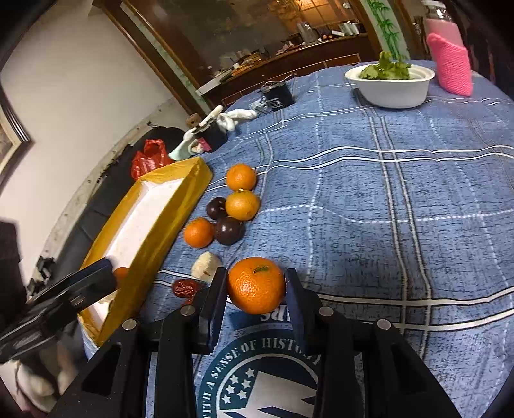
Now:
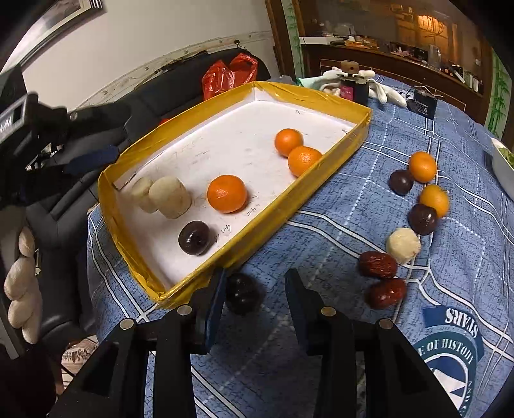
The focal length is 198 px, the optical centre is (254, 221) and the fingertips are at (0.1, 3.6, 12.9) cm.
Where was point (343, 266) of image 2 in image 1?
[175, 299]
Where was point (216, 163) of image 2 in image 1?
[125, 257]
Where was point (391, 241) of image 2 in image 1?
[193, 269]
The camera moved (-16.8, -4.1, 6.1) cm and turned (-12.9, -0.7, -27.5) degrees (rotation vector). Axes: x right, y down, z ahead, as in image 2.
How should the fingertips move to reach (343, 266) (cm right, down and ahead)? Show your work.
Same point in image 1: (175, 299)
Lens distortion: too large to triangulate
Depth: about 13.4 cm
Right of the camera: about 6.6 cm
Down from the camera: about 3.3 cm
From the fingertips = (right, down, depth) - fingertips = (6.6, 3.3, 13.4) - (0.1, 3.6, 12.9) = (6.5, -0.3, 0.5) cm
If I closed now, would that point be between the fingertips? no
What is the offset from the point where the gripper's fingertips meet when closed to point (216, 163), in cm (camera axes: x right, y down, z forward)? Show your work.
Same point in image 1: (125, 257)
Lens distortion: too large to triangulate
Depth: about 23.1 cm
Right of the camera: about -4.6 cm
Down from the camera: about -7.1 cm
From the fingertips = (right, down, depth) - fingertips = (-4.6, -7.1, 23.1) - (0.1, 3.6, 12.9) = (-4.7, -10.7, 10.2) cm
If I closed now, would that point be between the fingertips? no
